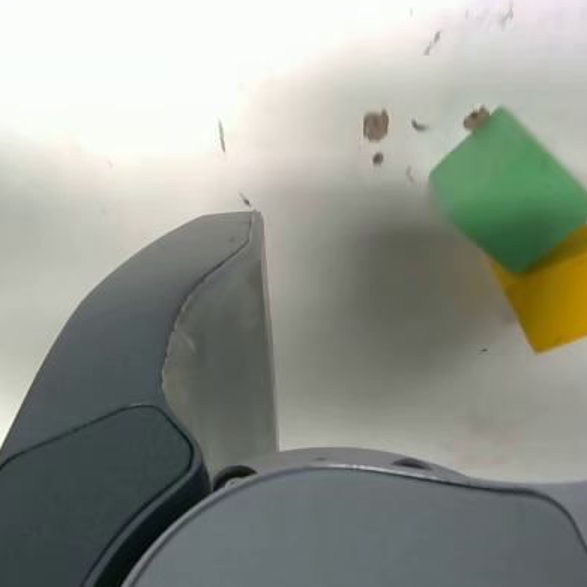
If this image loads line by line from the top down, which of the yellow cube seen at [566, 298] or the green block seen at [506, 192] appears on screen first?
Answer: the green block
Would turning the camera left swing it toward or away from the green block seen at [506, 192]?
Answer: away from
